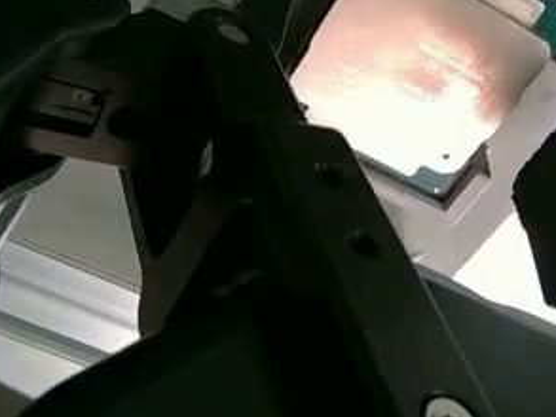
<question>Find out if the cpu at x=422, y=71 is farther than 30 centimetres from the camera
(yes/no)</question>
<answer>No</answer>
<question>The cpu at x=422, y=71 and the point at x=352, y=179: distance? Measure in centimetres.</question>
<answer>6.8</answer>
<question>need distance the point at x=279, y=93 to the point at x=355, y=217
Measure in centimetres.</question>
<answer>2.7</answer>
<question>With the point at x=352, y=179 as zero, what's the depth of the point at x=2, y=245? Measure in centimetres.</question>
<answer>13.6</answer>
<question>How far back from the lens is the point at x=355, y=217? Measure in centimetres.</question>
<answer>8.2</answer>
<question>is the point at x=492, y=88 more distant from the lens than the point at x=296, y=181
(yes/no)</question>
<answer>Yes</answer>
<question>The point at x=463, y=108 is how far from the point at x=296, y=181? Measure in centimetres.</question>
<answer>7.9</answer>
